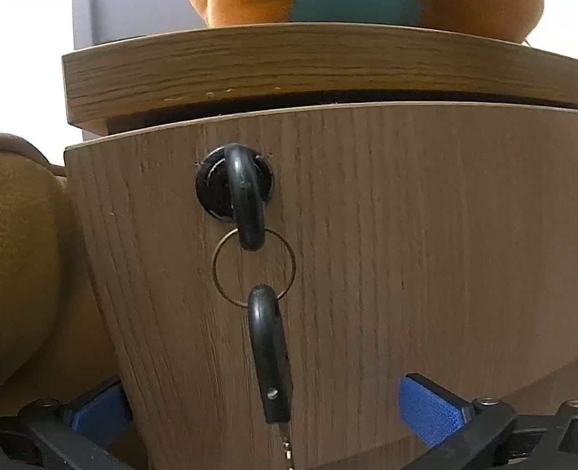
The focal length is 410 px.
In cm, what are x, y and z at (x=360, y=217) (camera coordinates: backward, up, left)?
(-13.3, 0.6, -2.3)

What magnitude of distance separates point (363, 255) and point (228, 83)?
72 mm

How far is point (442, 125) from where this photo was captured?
0.14m

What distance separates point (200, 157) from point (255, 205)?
0.03 meters

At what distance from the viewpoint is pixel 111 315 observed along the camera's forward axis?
11.6 cm

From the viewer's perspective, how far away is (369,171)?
13.1 centimetres

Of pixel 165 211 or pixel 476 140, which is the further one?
pixel 476 140

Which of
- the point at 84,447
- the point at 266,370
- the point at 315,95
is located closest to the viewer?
the point at 84,447

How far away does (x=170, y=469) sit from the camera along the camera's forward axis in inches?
5.21

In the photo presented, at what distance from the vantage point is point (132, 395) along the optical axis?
12.2 centimetres

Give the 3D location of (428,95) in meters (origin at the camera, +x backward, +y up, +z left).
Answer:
(-0.151, 0.056, -0.055)

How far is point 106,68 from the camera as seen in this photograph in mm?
114

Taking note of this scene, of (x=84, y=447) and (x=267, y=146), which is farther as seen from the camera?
(x=267, y=146)

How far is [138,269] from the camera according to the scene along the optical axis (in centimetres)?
11.6

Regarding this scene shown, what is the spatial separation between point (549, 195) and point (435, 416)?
113 millimetres

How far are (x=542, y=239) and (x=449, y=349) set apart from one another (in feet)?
0.22

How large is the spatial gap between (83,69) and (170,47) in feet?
0.10

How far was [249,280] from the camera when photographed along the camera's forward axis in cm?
12.6

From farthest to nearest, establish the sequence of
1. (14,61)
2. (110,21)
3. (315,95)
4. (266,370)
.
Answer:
(110,21), (14,61), (315,95), (266,370)

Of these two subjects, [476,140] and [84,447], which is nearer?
[84,447]

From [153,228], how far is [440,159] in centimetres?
9.9

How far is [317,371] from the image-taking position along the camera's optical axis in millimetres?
141

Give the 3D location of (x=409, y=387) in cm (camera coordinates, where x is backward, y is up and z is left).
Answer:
(-13.0, -5.1, -4.2)
